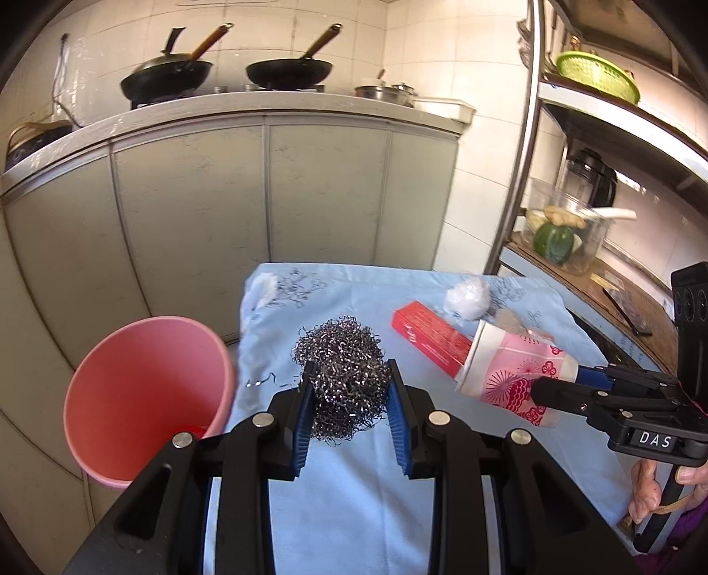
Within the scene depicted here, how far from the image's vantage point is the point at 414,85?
95.8cm

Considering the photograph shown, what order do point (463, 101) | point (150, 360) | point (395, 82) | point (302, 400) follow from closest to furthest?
point (302, 400) < point (150, 360) < point (463, 101) < point (395, 82)

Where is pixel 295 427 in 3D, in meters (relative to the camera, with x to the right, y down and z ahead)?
(-0.018, 0.040, 0.078)

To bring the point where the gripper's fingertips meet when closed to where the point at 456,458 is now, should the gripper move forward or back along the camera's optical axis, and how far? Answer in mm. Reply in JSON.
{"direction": "back", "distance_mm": 70}

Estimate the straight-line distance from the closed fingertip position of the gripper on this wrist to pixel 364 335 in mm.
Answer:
22

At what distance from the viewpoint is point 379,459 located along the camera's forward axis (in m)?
0.199

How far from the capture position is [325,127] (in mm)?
639

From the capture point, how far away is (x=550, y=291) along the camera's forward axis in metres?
0.412

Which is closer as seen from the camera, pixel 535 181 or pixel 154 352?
pixel 154 352

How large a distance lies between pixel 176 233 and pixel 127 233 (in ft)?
0.454

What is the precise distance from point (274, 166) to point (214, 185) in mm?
164

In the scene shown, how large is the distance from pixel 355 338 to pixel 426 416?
67 millimetres

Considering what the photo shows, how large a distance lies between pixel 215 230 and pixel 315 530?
691 millimetres

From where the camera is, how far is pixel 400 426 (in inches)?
3.27

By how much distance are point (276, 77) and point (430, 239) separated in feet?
2.988

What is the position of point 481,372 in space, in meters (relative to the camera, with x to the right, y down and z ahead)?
(0.080, 0.045, 0.153)

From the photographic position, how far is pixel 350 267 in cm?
41.5

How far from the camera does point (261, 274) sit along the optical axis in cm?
38.3

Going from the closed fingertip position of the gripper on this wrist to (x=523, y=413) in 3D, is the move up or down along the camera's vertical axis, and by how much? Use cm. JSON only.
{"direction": "down", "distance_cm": 4.0}

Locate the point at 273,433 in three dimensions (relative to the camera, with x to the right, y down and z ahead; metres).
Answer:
(-0.024, 0.041, 0.075)

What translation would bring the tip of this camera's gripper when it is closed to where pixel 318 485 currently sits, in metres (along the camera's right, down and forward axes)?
(-0.026, 0.108, 0.044)

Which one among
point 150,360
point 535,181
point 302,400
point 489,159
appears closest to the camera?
point 302,400

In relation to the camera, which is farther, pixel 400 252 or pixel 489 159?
pixel 400 252

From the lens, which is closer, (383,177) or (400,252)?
(383,177)

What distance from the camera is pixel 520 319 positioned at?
0.374 m

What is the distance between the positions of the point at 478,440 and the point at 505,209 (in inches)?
23.05

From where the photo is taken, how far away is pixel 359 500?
0.167 m
